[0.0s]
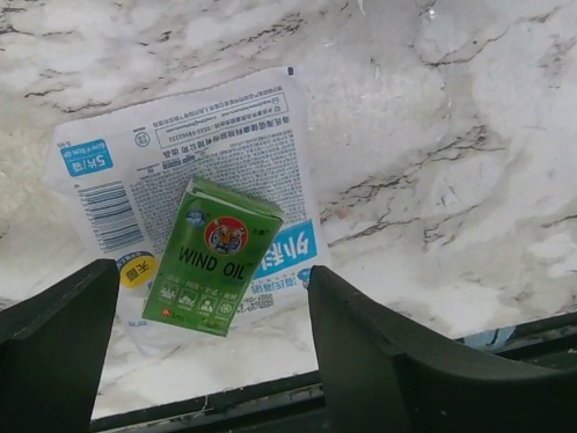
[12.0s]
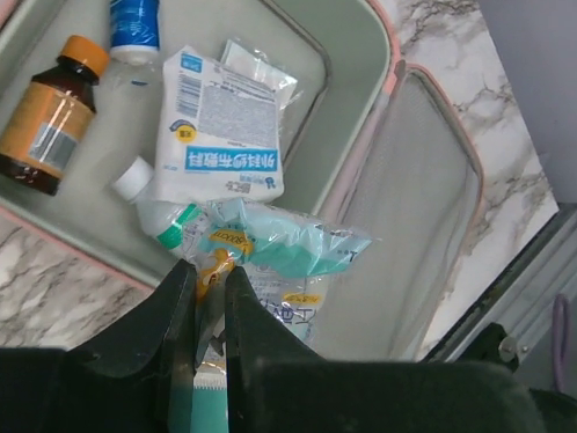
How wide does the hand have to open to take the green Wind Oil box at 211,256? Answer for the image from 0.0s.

~0.034 metres

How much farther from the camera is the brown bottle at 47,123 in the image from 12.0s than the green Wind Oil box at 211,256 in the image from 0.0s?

0.105 metres

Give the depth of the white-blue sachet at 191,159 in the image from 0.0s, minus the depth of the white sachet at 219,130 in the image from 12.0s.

-0.157 metres

